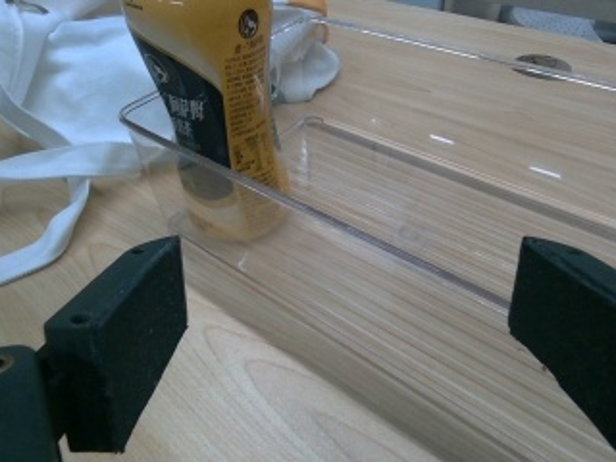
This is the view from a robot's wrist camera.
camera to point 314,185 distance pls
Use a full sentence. Looking through the camera, point 314,185 is about 0.279 m away.
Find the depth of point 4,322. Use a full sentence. Point 4,322 lies at roughly 0.212 m from the camera.
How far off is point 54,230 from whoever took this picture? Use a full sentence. The camera is separated from point 54,230 by 0.242 m.
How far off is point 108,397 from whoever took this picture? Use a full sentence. The depth at point 108,397 is 0.067 m.
